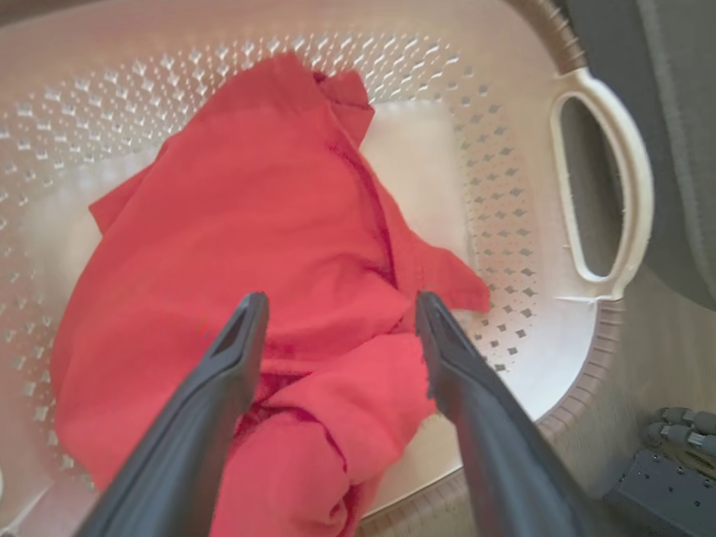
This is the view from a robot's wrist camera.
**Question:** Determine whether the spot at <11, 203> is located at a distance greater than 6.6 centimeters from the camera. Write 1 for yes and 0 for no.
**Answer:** 1

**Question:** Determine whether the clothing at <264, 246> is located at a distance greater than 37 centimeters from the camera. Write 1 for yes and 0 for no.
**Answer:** 0

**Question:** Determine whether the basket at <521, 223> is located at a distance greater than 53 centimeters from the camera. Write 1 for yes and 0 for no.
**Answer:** 0

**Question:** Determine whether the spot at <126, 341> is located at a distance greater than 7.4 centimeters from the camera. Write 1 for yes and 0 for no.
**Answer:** 1

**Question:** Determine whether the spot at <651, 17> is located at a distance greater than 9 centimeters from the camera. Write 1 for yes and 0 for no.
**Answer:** 1

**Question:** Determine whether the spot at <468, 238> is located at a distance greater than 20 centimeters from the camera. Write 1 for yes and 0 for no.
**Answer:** 1

